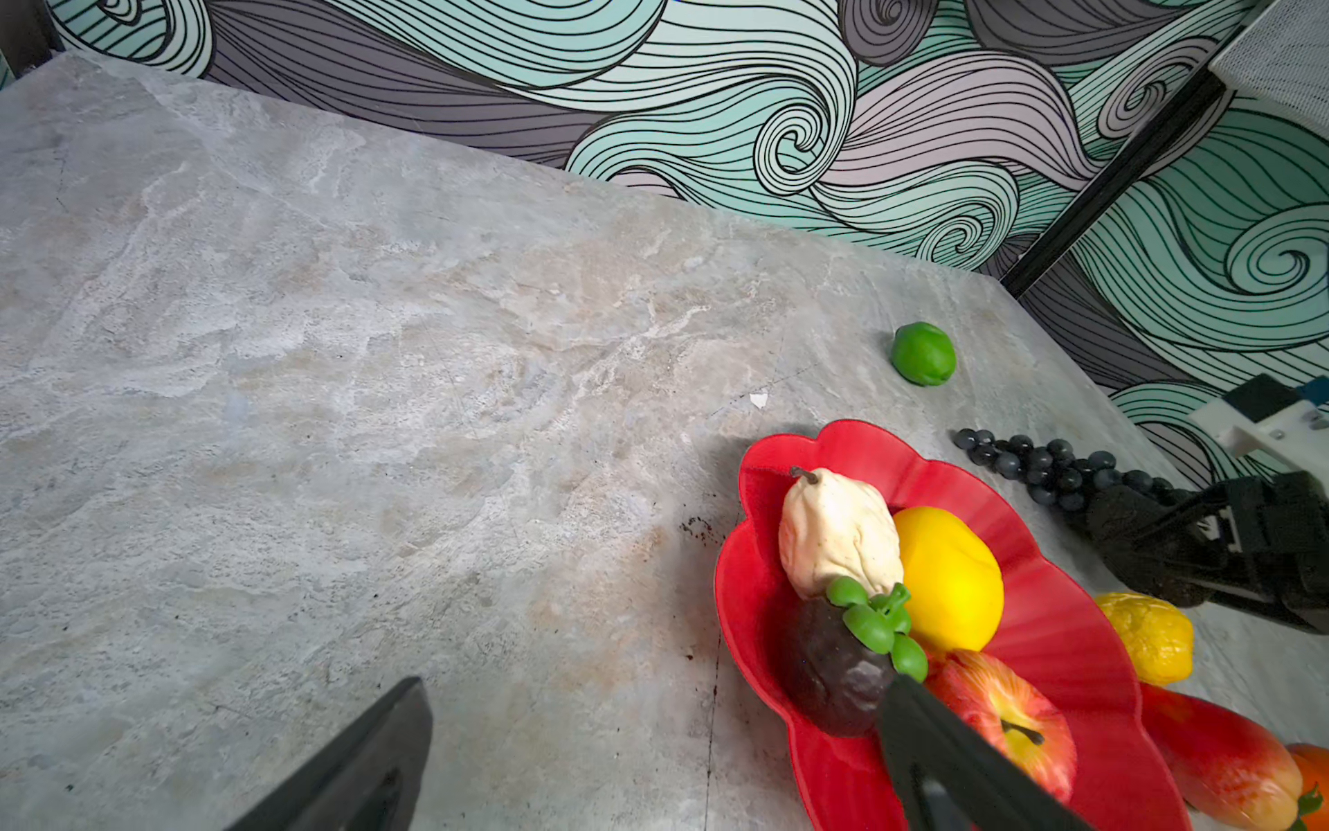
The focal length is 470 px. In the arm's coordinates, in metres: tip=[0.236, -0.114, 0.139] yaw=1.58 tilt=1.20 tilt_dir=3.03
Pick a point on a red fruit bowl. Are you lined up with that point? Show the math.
Red fruit bowl: pixel (1059, 645)
Spot straight below the gripper: (551, 784)
Error right in the image: about 0.295 m
Error up in the image: about 0.067 m
Image right, in the arm's axes = (cos(yaw), sin(yaw)) = (cos(1.58), sin(1.58)) = (-0.009, 1.000)
Image up, in the arm's axes = (-sin(yaw), cos(yaw)) = (-1.000, -0.009)
Move = error right * image right + error up * image up = 0.295 * (-0.009, 1.000) + 0.067 * (-1.000, -0.009) = (-0.070, 0.294) m
Target = tip + move = (0.236, -0.114) + (-0.070, 0.294) = (0.166, 0.180) m
Length of the move = sqrt((-0.070)^2 + 0.294^2) = 0.302 m
Lined up (within 0.02 m)? 0.302 >= 0.02, so no
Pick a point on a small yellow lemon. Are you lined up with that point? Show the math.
Small yellow lemon: pixel (1151, 624)
Spot straight below the gripper: (551, 784)
Error right in the image: about 0.373 m
Error up in the image: about 0.083 m
Image right, in the arm's axes = (cos(yaw), sin(yaw)) = (cos(1.58), sin(1.58)) = (-0.009, 1.000)
Image up, in the arm's axes = (-sin(yaw), cos(yaw)) = (-1.000, -0.009)
Move = error right * image right + error up * image up = 0.373 * (-0.009, 1.000) + 0.083 * (-1.000, -0.009) = (-0.086, 0.372) m
Target = tip + move = (0.236, -0.114) + (-0.086, 0.372) = (0.150, 0.258) m
Length of the move = sqrt((-0.086)^2 + 0.372^2) = 0.382 m
Lined up (within 0.02 m)? 0.382 >= 0.02, so no
